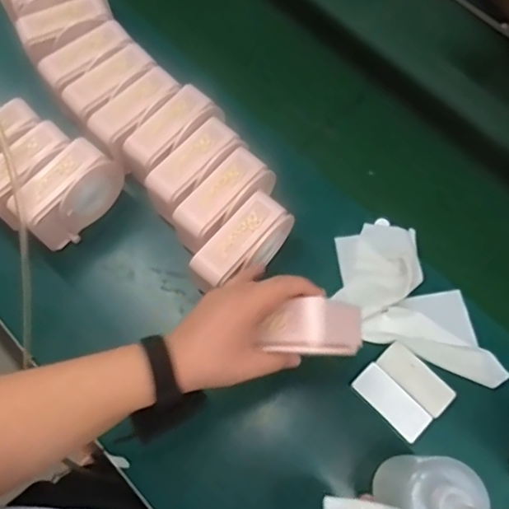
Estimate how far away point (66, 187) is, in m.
0.633
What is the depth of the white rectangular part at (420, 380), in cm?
62.0
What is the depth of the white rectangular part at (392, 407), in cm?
60.2
